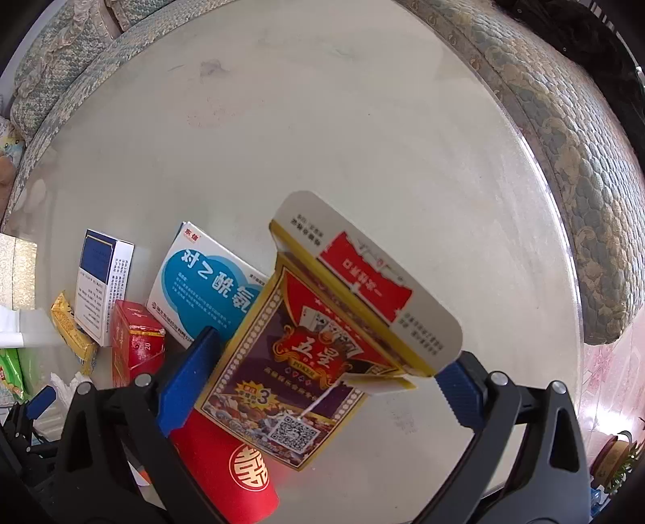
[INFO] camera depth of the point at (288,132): 153 mm.
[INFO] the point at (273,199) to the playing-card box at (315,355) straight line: 96 mm.
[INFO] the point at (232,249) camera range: 144 mm.
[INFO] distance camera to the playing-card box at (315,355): 90 mm.
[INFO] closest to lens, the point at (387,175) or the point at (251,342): The point at (251,342).
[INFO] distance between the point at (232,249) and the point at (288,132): 87 mm.
